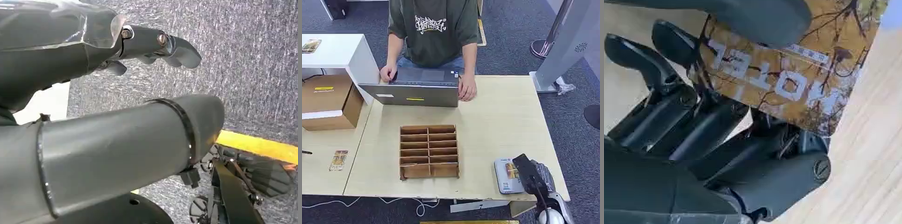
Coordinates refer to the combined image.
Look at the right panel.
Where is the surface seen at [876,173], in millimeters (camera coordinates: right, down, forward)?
(68, 34, 202)

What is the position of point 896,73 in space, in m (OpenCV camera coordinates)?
(0.067, -0.018, 0.168)

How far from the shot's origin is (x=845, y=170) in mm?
199

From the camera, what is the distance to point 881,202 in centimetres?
21.4

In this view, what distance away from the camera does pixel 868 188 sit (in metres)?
0.207

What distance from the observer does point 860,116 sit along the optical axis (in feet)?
0.591

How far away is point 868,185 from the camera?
0.206m

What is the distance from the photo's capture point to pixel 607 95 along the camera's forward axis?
6.86 inches

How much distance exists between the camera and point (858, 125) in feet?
0.601

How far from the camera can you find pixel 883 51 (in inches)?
6.35

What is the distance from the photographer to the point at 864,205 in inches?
8.44
